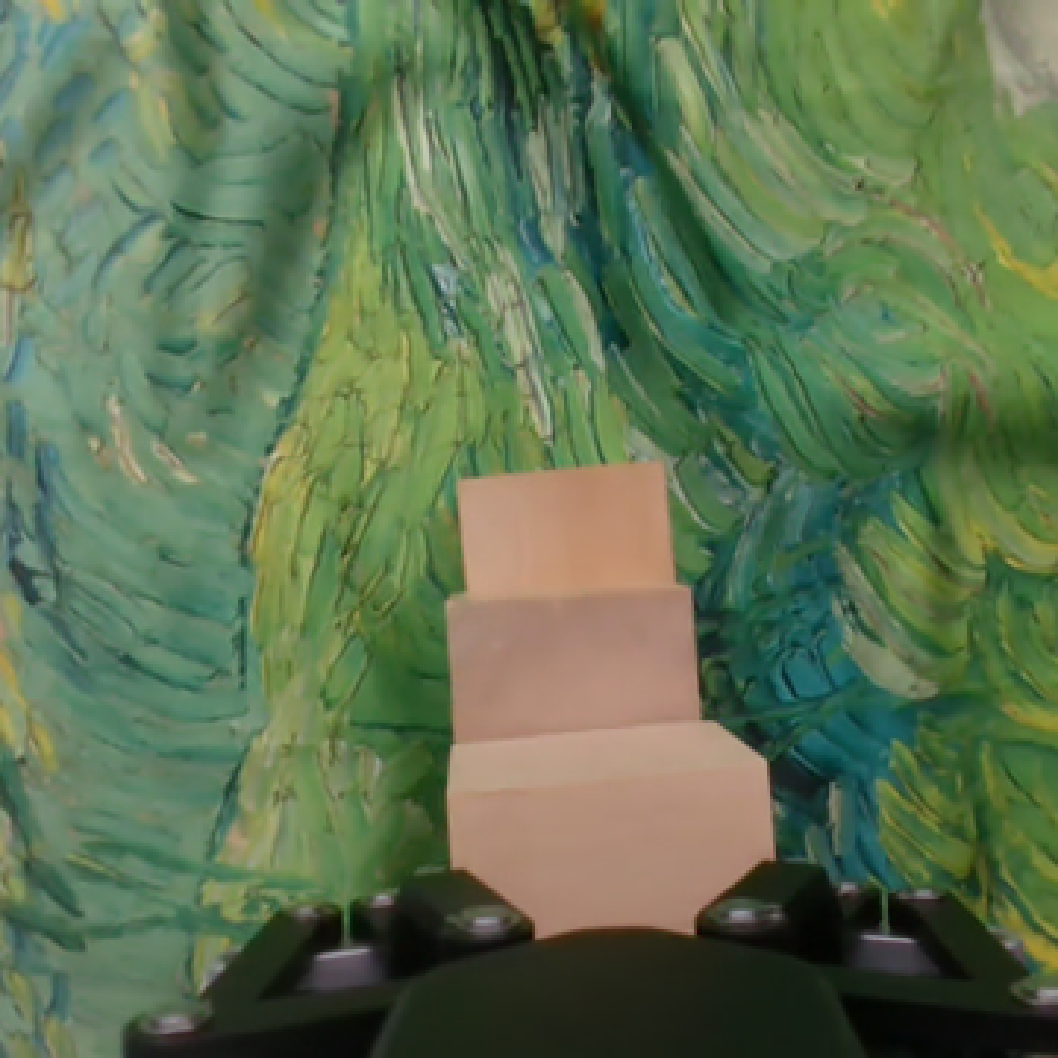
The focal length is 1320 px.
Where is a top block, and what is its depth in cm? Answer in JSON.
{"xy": [565, 530], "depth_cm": 35.9}
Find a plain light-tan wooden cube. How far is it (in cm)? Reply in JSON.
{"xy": [574, 662], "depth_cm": 30.0}
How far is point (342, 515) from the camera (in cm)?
41.0
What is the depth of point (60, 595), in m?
0.399
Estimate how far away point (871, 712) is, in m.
0.422
